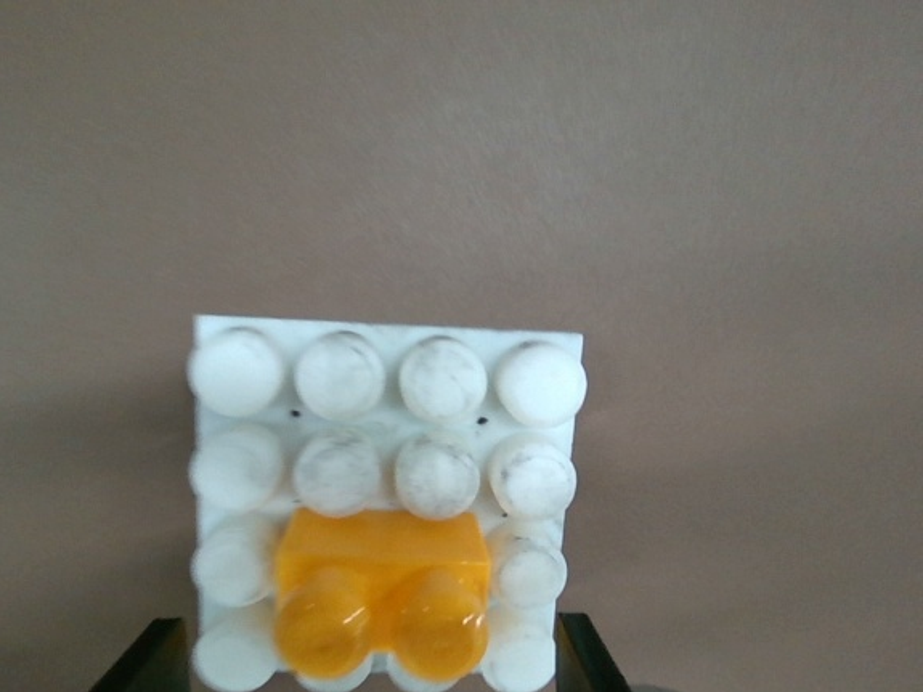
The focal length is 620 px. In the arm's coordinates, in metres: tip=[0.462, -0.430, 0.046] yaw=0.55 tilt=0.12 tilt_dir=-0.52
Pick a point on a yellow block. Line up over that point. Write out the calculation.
Yellow block: at (379, 593)
Where the gripper would land: (375, 627)
Error right in the picture ~ 0.002 m
Error up in the picture ~ 0.013 m
Picture right, in the arm's axes = (cos(yaw), sin(yaw)) = (cos(0.55), sin(0.55)) = (0.853, 0.523)
Picture up, in the arm's axes = (-sin(yaw), cos(yaw)) = (-0.523, 0.853)
Move = error right * picture right + error up * picture up = 0.002 * (0.853, 0.523) + 0.013 * (-0.523, 0.853) = (-0.005, 0.012) m
Target = tip + move = (0.462, -0.430) + (-0.005, 0.012) = (0.457, -0.418) m
Length of the move = sqrt((-0.005)**2 + 0.012**2) = 0.013 m
Already lined up (within 0.02 m)? 0.013 < 0.02, so yes
